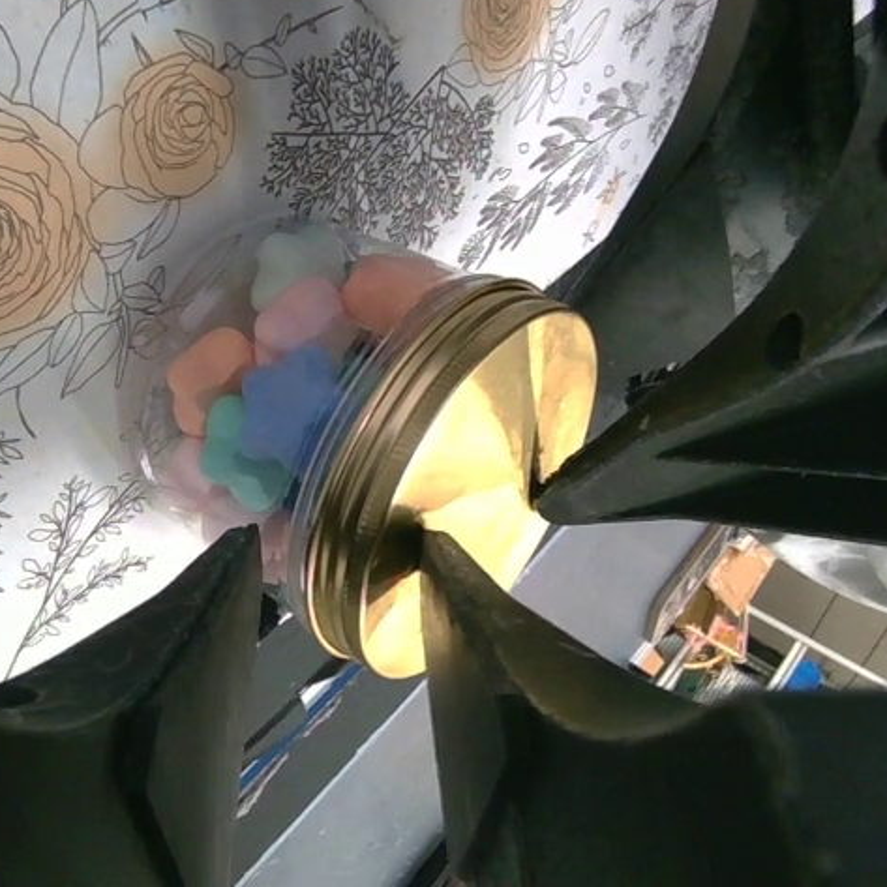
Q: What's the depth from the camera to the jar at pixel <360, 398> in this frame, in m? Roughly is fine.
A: 0.13 m
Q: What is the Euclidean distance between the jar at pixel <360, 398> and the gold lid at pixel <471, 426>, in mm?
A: 22 mm
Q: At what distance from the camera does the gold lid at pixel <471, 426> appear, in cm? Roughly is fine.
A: 14 cm
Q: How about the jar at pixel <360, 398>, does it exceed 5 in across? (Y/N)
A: N
